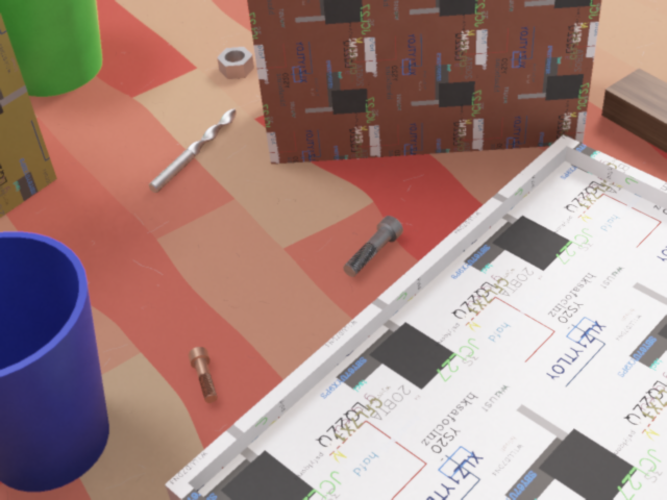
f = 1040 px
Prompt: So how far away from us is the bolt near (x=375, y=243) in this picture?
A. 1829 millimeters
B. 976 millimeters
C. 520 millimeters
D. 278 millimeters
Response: C

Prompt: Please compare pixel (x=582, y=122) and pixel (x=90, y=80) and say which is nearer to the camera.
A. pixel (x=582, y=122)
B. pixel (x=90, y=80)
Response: A

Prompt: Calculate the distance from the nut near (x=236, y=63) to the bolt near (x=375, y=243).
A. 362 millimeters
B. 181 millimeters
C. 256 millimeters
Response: B

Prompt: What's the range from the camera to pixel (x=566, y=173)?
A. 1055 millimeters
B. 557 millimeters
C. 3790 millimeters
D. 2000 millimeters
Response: B

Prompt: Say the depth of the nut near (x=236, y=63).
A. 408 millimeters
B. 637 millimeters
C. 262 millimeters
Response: B

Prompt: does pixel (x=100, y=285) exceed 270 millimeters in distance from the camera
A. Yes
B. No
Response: A

